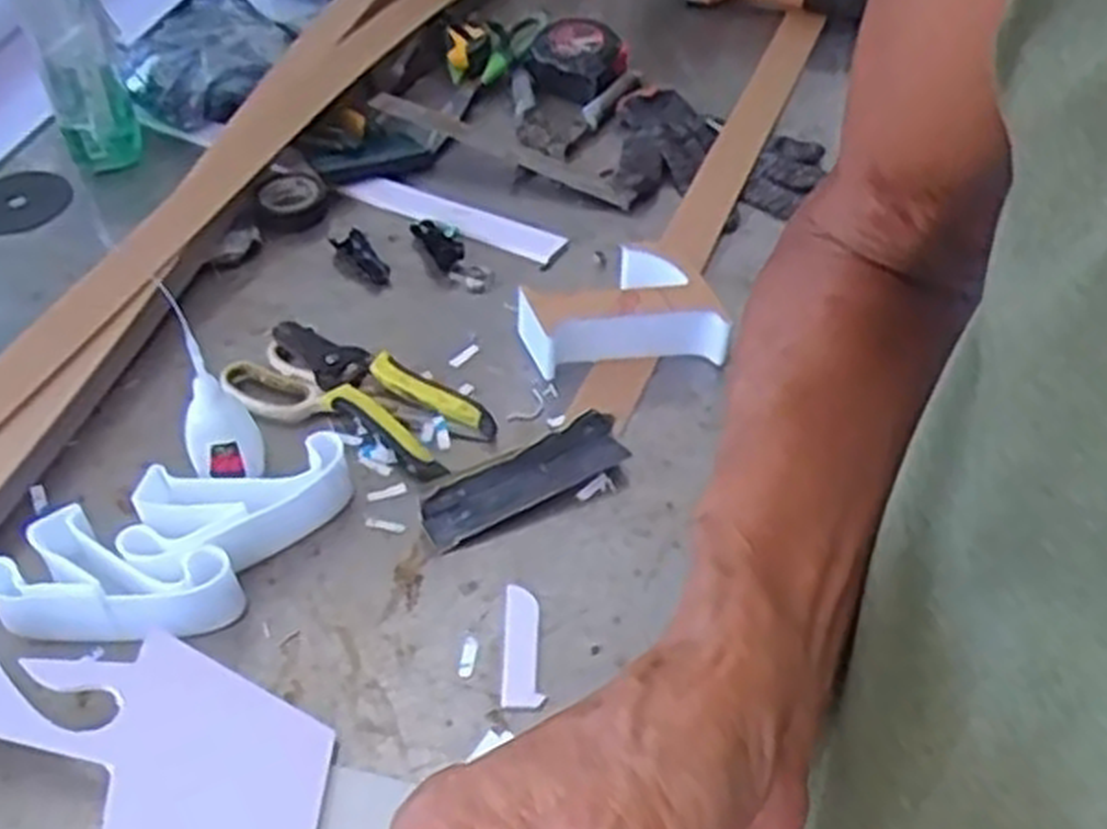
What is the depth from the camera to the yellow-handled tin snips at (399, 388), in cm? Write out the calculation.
Edges: (278, 324), (491, 444)
Real size parallel to the image plane ≈ 16.4 cm
Size in pixels = √((491 − 278)² + (444 − 324)²) = 244 px
Focal length ≈ 1050 px
Distance from the camera = focal length × real size / size in pixels = 1050 × 16.4 / 244 = 70.6 cm
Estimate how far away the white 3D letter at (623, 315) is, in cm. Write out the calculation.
Edges: (516, 329), (724, 312)
Real size parallel to the image plane ≈ 14.4 cm
Size in pixels = √((724 − 516)² + (329 − 312)²) = 209 px
Distance from the camera = focal length × real size / size in pixels = 1050 × 14.4 / 209 = 72.3 cm
